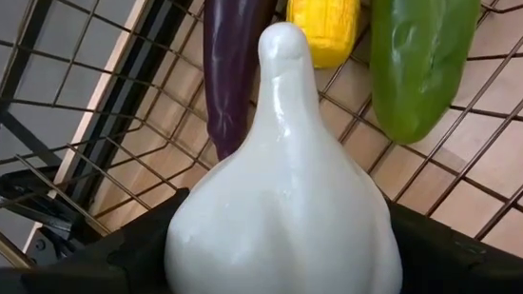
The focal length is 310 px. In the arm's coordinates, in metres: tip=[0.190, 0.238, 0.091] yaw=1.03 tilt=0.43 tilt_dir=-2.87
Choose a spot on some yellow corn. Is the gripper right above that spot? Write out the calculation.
Yellow corn: pixel (323, 12)
Going straight down, the gripper lands at: (276, 203)
Offset right in the picture ≈ 0.011 m
Offset up in the picture ≈ 0.083 m
Picture right, in the arm's axes = (cos(yaw), sin(yaw)) = (cos(1.03), sin(1.03)) = (0.515, 0.857)
Picture up, in the arm's axes = (-sin(yaw), cos(yaw)) = (-0.857, 0.515)
Move = offset right × picture right + offset up × picture up = 0.011 × (0.515, 0.857) + 0.083 × (-0.857, 0.515) = (-0.065, 0.052) m
Goal = tip + move = (0.190, 0.238) + (-0.065, 0.052) = (0.125, 0.290) m
Distance to move = √((-0.065)² + 0.052²) = 0.083 m
Lined up (within 0.02 m)? 0.083 ≥ 0.02, so no
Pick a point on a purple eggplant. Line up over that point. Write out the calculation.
Purple eggplant: pixel (231, 52)
Going straight down, the gripper lands at: (276, 203)
Offset right in the picture ≈ -0.040 m
Offset up in the picture ≈ 0.069 m
Picture right, in the arm's axes = (cos(yaw), sin(yaw)) = (cos(1.03), sin(1.03)) = (0.515, 0.857)
Picture up, in the arm's axes = (-sin(yaw), cos(yaw)) = (-0.857, 0.515)
Move = offset right × picture right + offset up × picture up = -0.040 × (0.515, 0.857) + 0.069 × (-0.857, 0.515) = (-0.080, 0.001) m
Goal = tip + move = (0.190, 0.238) + (-0.080, 0.001) = (0.110, 0.239) m
Distance to move = √((-0.080)² + 0.001²) = 0.080 m
Lined up to begin with (within 0.02 m)? 0.080 ≥ 0.02, so no
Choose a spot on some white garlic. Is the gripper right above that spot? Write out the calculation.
White garlic: pixel (284, 213)
Going straight down, the gripper lands at: (276, 203)
Offset right in the picture ≈ 0.011 m
Offset up in the picture ≈ 0.008 m, ignoring height (the point only appears below the landing spot because of the viewpoint)
Picture right, in the arm's axes = (cos(yaw), sin(yaw)) = (cos(1.03), sin(1.03)) = (0.515, 0.857)
Picture up, in the arm's axes = (-sin(yaw), cos(yaw)) = (-0.857, 0.515)
Move = offset right × picture right + offset up × picture up = 0.011 × (0.515, 0.857) + 0.008 × (-0.857, 0.515) = (-0.001, 0.014) m
Goal = tip + move = (0.190, 0.238) + (-0.001, 0.014) = (0.189, 0.252) m
Distance to move = √((-0.001)² + 0.014²) = 0.014 m
Lined up (within 0.02 m)? 0.014 < 0.02, so yes
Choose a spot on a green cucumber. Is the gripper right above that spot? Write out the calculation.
Green cucumber: pixel (421, 52)
Going straight down, the gripper lands at: (276, 203)
Offset right in the picture ≈ 0.055 m
Offset up in the picture ≈ 0.062 m
Picture right, in the arm's axes = (cos(yaw), sin(yaw)) = (cos(1.03), sin(1.03)) = (0.515, 0.857)
Picture up, in the arm's axes = (-sin(yaw), cos(yaw)) = (-0.857, 0.515)
Move = offset right × picture right + offset up × picture up = 0.055 × (0.515, 0.857) + 0.062 × (-0.857, 0.515) = (-0.025, 0.079) m
Goal = tip + move = (0.190, 0.238) + (-0.025, 0.079) = (0.165, 0.317) m
Distance to move = √((-0.025)² + 0.079²) = 0.083 m
Lined up (within 0.02 m)? 0.083 ≥ 0.02, so no
